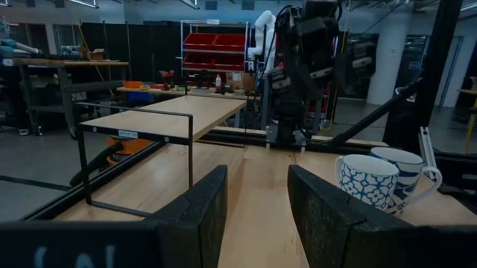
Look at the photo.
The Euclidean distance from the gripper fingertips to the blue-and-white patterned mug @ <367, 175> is 31.0 centimetres.
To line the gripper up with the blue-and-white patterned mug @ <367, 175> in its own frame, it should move 17.9 centimetres to the right and 12.1 centimetres down.
